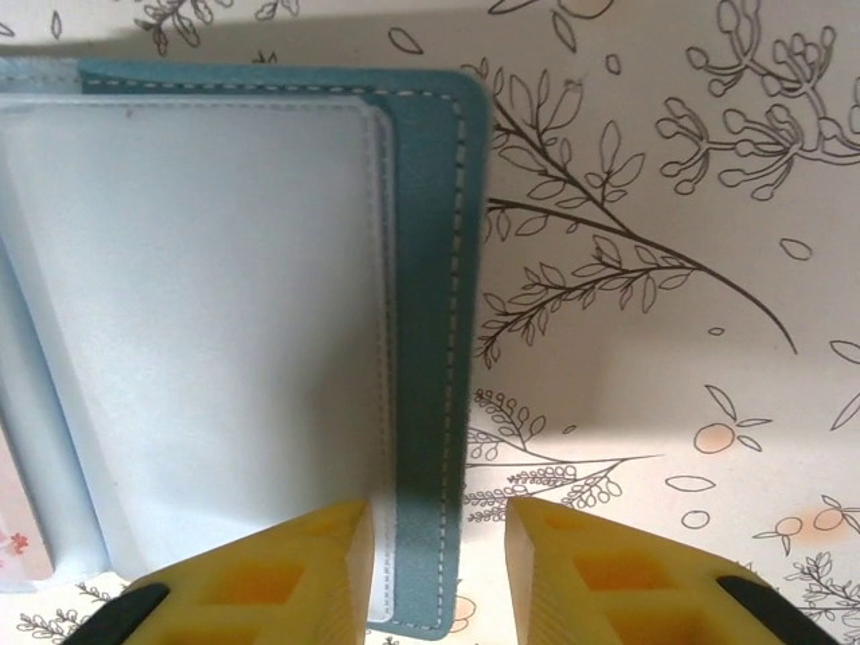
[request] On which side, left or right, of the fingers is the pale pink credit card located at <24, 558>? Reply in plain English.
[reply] Left, no doubt.
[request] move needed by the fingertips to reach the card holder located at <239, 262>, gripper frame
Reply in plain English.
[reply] 30 mm left, 47 mm up and 4 mm forward.
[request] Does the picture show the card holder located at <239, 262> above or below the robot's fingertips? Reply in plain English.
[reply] The card holder located at <239, 262> appears above the robot's fingertips in the picture.
